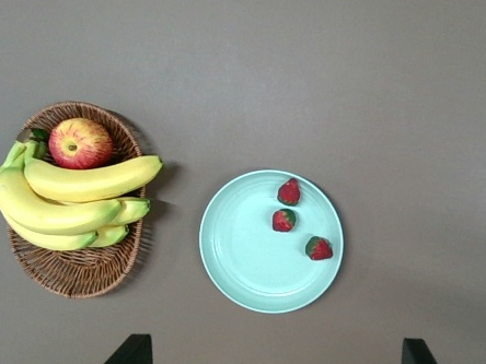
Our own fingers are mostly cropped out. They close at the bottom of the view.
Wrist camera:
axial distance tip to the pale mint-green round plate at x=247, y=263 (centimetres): 44.0
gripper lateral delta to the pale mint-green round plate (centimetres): 7.1 to the left
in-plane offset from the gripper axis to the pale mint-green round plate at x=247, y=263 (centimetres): 7.1 to the left, 6.5 down
